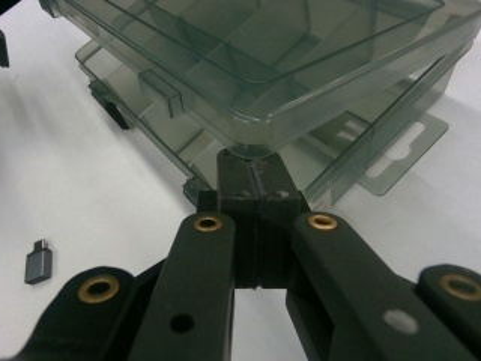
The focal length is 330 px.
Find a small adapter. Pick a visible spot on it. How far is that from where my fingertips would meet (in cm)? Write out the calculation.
Where the fingertips would meet: pixel (247, 199), depth ≈ 11.2 cm
Small adapter: pixel (39, 257), depth ≈ 19.6 cm
Forward = object depth - fingertip depth = 19.6 - 11.2 = 8.4 cm
Right of the fingertips ≈ -11.8 cm
Down from the fingertips ≈ 4.0 cm
Straight-line distance = sqrt(forward^2 + right^2 + down^2) = sqrt(8.4^2 + (-11.8)^2 + 4.0^2) = 15.0 cm
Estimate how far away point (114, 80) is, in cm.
20.6
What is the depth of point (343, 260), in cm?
6.1
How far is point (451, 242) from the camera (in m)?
0.14
